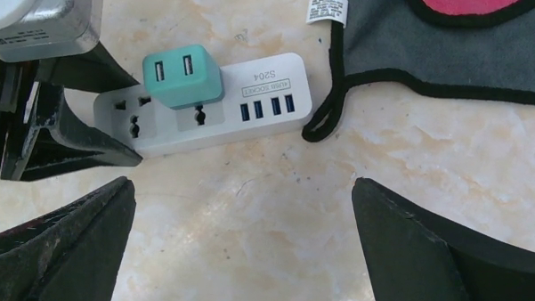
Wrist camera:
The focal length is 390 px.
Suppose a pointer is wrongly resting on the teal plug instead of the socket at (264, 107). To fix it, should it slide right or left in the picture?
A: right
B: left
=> A: right
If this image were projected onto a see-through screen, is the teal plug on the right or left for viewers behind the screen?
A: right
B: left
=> A: right
